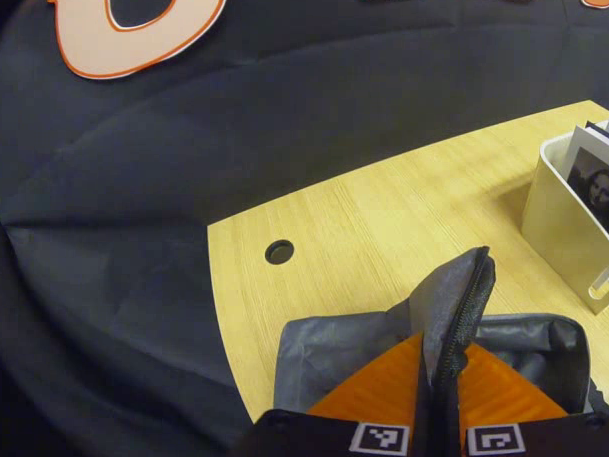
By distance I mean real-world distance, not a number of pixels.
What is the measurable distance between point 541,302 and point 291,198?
0.538 meters

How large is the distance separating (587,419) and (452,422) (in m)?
0.039

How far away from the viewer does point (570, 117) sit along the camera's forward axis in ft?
2.059

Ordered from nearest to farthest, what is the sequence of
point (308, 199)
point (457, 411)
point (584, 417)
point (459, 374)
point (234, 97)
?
1. point (584, 417)
2. point (457, 411)
3. point (459, 374)
4. point (234, 97)
5. point (308, 199)

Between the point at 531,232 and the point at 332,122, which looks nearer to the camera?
the point at 531,232

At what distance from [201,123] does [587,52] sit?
0.900 m

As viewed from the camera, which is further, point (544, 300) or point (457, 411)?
point (544, 300)

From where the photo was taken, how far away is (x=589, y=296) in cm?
32.5

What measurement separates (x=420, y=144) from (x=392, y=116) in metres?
0.136

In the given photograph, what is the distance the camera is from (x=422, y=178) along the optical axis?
62.7 centimetres

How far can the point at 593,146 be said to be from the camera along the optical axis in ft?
0.877

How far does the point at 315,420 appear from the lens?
0.076 m

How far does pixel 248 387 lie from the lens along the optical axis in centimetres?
44.8

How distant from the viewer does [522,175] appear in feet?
1.804

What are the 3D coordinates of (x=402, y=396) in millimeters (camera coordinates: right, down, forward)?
(26, 63, 89)

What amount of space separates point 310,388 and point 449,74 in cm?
65.3

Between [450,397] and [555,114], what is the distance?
95.5cm

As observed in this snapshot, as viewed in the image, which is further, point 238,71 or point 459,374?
point 238,71

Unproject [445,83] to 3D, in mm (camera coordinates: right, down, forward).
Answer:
(257, -332, 531)

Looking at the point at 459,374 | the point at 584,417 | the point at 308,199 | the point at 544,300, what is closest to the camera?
the point at 584,417

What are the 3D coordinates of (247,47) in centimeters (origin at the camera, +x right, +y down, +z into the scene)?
(-11.3, -29.0, 40.6)

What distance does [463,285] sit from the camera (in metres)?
0.122

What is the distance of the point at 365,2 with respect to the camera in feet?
1.192
